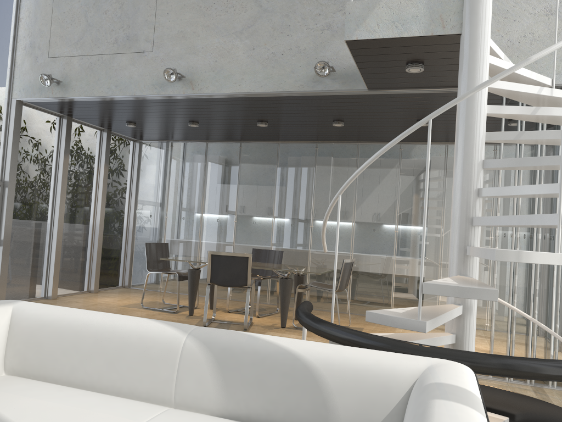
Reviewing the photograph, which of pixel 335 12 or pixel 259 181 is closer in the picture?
pixel 335 12

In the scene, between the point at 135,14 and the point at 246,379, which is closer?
the point at 246,379

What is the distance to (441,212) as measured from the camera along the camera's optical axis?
726 cm

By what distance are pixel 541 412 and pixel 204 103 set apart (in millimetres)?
4650

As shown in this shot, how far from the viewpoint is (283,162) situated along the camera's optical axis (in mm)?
8077

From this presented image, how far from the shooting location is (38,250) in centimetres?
695

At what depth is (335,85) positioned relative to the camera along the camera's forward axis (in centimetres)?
501

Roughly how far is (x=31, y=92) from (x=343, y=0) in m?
4.08

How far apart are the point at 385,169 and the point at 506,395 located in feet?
13.3

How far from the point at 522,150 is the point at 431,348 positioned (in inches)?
112

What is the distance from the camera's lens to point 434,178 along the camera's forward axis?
731 cm

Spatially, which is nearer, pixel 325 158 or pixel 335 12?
pixel 335 12

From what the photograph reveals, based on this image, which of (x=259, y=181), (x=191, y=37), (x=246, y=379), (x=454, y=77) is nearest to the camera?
(x=246, y=379)

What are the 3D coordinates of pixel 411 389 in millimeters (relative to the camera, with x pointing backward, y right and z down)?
(-1972, 528, 724)

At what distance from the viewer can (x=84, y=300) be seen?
7165mm

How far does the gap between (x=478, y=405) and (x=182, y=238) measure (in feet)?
24.2

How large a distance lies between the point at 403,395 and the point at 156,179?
24.4ft

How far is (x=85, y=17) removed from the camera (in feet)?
19.9

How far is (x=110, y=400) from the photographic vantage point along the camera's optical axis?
88.3 inches

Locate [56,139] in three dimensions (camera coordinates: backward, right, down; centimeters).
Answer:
(-716, -331, -105)

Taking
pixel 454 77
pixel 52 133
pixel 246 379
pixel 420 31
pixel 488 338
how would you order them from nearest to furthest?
pixel 246 379
pixel 420 31
pixel 454 77
pixel 488 338
pixel 52 133

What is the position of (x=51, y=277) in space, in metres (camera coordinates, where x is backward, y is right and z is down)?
(-7.10, -3.34, 0.97)

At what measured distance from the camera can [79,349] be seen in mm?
2439
